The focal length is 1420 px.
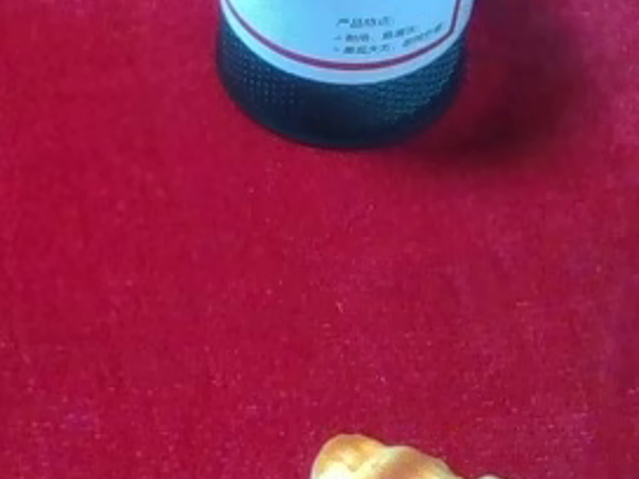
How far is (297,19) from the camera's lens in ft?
1.390

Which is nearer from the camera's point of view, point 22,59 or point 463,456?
point 463,456

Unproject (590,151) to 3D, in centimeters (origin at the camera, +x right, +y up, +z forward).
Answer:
(8.5, 2.8, 46.8)

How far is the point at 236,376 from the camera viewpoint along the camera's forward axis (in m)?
0.414

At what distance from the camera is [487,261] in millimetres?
442

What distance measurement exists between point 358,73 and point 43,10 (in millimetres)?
122

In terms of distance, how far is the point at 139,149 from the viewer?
0.459m

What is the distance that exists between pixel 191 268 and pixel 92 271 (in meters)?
0.030

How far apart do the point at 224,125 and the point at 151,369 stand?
0.308 feet

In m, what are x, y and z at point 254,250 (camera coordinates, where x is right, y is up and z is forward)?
(-0.020, -0.003, 0.439)

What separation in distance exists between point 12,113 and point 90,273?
6.9cm

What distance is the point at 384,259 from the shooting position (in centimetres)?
44.0

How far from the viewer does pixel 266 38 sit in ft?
1.430

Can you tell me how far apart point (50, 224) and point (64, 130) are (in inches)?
1.48

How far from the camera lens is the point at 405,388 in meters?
0.415

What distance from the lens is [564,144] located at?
470mm

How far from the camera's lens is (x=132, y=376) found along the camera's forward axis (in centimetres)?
41.1

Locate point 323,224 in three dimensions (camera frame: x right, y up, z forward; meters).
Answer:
(0.001, 0.005, 0.446)

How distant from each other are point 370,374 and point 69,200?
0.110 meters

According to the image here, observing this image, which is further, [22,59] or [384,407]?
[22,59]

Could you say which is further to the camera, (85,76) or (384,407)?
(85,76)
